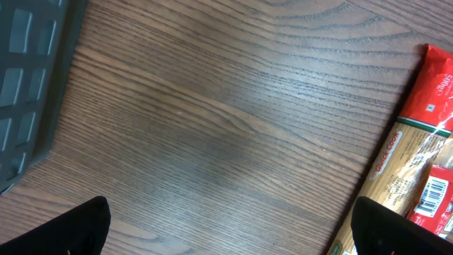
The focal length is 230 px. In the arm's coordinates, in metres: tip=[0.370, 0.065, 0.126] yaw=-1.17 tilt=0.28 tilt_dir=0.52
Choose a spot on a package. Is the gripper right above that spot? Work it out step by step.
Package: at (422, 128)
Going straight down, the gripper lands at: (231, 139)
Gap right in the image ~ 0.165 m
Gap up in the image ~ 0.017 m
Image right, in the arm's axes = (cos(yaw), sin(yaw)) = (cos(-1.17), sin(-1.17)) = (0.390, -0.921)
Image up, in the arm's axes = (-sin(yaw), cos(yaw)) = (0.921, 0.390)
Move = gap right * image right + gap up * image up = 0.165 * (0.390, -0.921) + 0.017 * (0.921, 0.390) = (0.080, -0.145) m
Goal = tip + move = (0.370, 0.065) + (0.080, -0.145) = (0.450, -0.080) m
Distance to move = sqrt(0.080**2 + (-0.145)**2) = 0.166 m
Lined up (within 0.02 m)? 0.166 >= 0.02, so no
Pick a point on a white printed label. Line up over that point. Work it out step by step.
White printed label: at (434, 190)
Going straight down, the gripper lands at: (231, 139)
Gap right in the image ~ 0.167 m
Gap up in the image ~ -0.032 m
Image right, in the arm's axes = (cos(yaw), sin(yaw)) = (cos(-1.17), sin(-1.17)) = (0.390, -0.921)
Image up, in the arm's axes = (-sin(yaw), cos(yaw)) = (0.921, 0.390)
Move = gap right * image right + gap up * image up = 0.167 * (0.390, -0.921) + (-0.032) * (0.921, 0.390) = (0.036, -0.166) m
Goal = tip + move = (0.370, 0.065) + (0.036, -0.166) = (0.406, -0.101) m
Distance to move = sqrt(0.036**2 + (-0.166)**2) = 0.170 m
Lined up before moving (within 0.02 m)? 0.170 >= 0.02, so no
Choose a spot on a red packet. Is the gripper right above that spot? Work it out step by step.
Red packet: at (429, 214)
Going straight down, the gripper lands at: (231, 139)
Gap right in the image ~ 0.166 m
Gap up in the image ~ -0.052 m
Image right, in the arm's axes = (cos(yaw), sin(yaw)) = (cos(-1.17), sin(-1.17)) = (0.390, -0.921)
Image up, in the arm's axes = (-sin(yaw), cos(yaw)) = (0.921, 0.390)
Move = gap right * image right + gap up * image up = 0.166 * (0.390, -0.921) + (-0.052) * (0.921, 0.390) = (0.017, -0.173) m
Goal = tip + move = (0.370, 0.065) + (0.017, -0.173) = (0.387, -0.108) m
Distance to move = sqrt(0.017**2 + (-0.173)**2) = 0.174 m
Lined up (within 0.02 m)? 0.174 >= 0.02, so no
